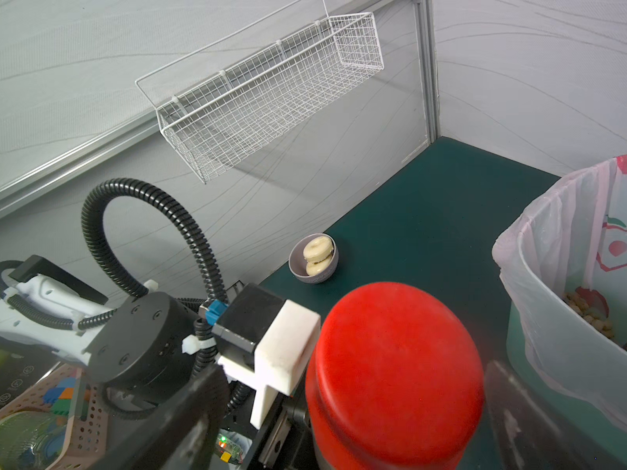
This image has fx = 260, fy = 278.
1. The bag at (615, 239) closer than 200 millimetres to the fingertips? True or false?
false
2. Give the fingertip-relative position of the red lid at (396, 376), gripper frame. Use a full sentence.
Reaching the red lid at (396, 376) means the fingers travel 14 millimetres right, 5 millimetres up and 3 millimetres back.
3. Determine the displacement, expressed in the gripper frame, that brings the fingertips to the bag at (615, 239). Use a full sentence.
Move the gripper 312 millimetres right, 63 millimetres down and 217 millimetres forward.
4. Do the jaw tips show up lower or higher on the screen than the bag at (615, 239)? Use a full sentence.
In the 2D image, the jaw tips appear lower than the bag at (615, 239).
